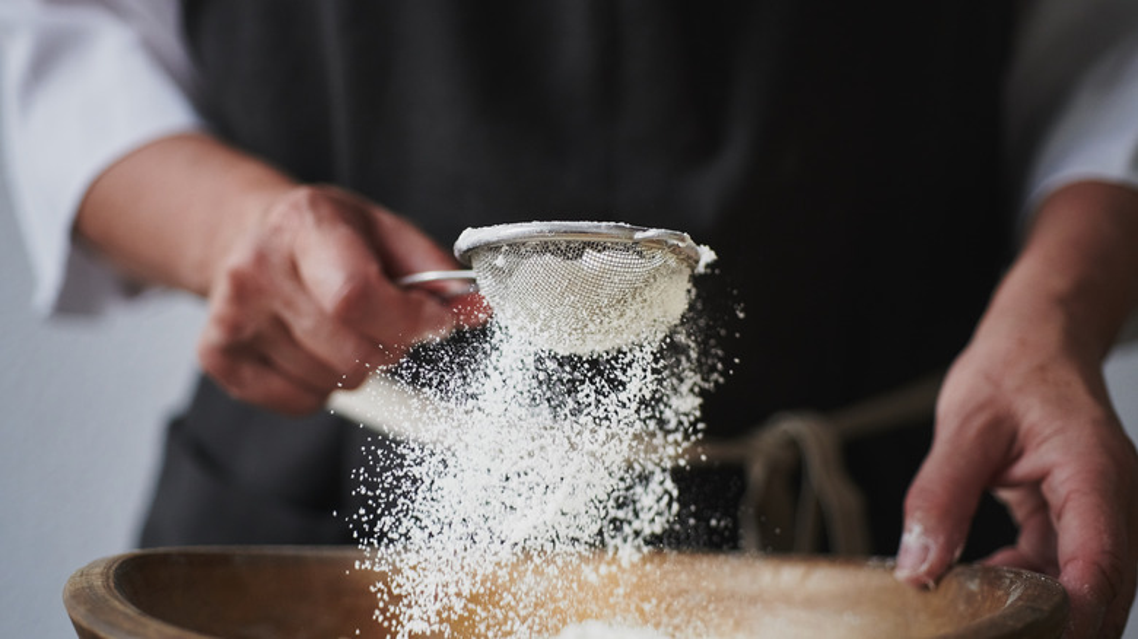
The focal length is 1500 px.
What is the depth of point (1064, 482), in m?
0.50
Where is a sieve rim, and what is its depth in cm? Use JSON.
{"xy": [577, 232], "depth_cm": 48.4}
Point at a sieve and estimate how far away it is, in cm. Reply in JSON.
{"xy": [578, 280], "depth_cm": 51.0}
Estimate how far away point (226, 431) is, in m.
0.72
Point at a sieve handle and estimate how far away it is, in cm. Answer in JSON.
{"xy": [435, 277], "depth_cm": 51.7}
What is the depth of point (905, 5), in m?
0.68
